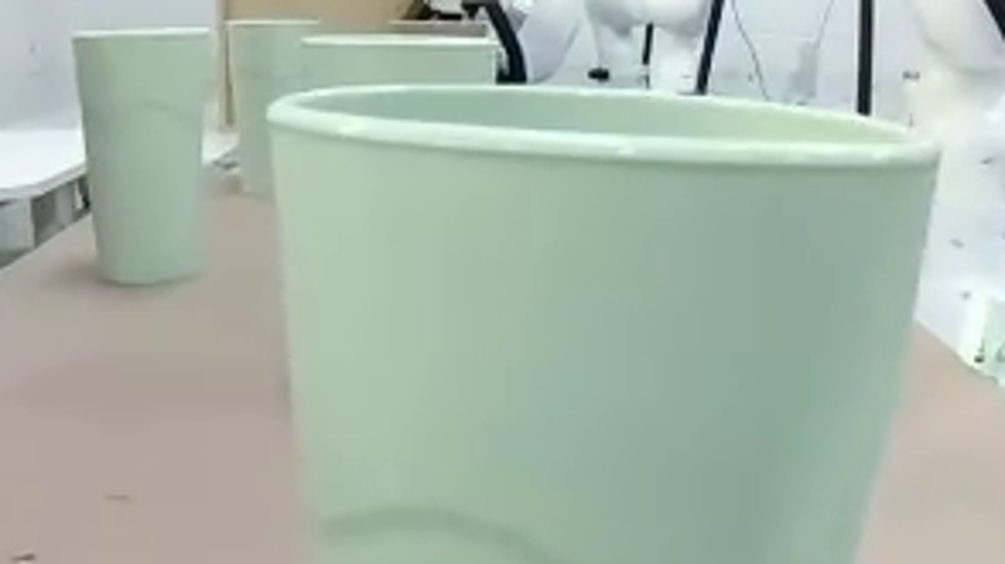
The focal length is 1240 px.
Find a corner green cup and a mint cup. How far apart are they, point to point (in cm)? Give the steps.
Corner green cup: pixel (138, 80), depth ~ 73.4 cm
Mint cup: pixel (603, 326), depth ~ 12.6 cm
Gap in the image plane ~ 25.2 cm
Depth gap = 73.4 - 12.6 = 60.8 cm
Total distance = sqrt(gap in the image plane**2 + depth gap**2) = sqrt(25.2**2 + 60.8**2) = 65.8 cm
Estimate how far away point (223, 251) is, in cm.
88.2
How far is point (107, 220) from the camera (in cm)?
78.1
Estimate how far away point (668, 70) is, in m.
2.151
